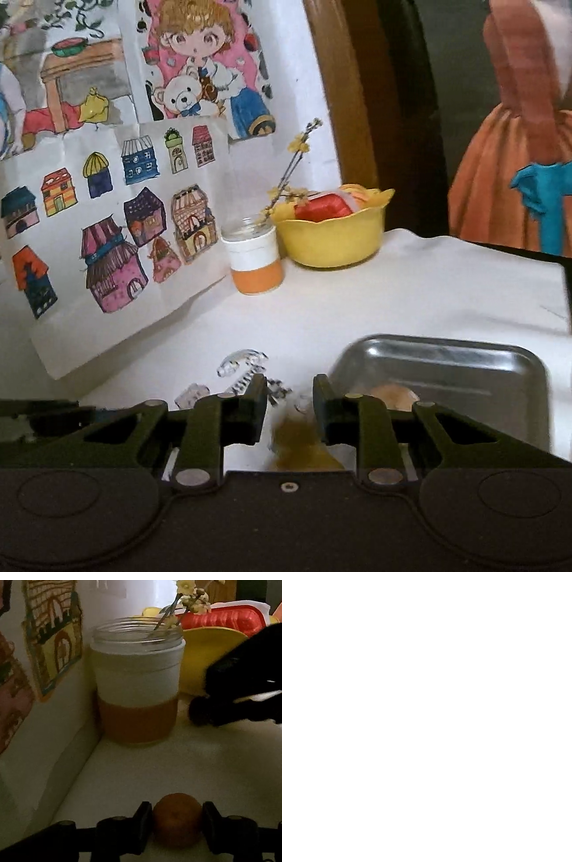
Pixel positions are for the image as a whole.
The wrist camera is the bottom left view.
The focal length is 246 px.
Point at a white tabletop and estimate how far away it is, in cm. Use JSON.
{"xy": [240, 771], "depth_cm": 20.6}
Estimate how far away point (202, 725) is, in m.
0.258
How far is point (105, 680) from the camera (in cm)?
18.9
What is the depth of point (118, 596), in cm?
22.8
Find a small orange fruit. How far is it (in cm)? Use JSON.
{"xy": [178, 824], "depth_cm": 13.3}
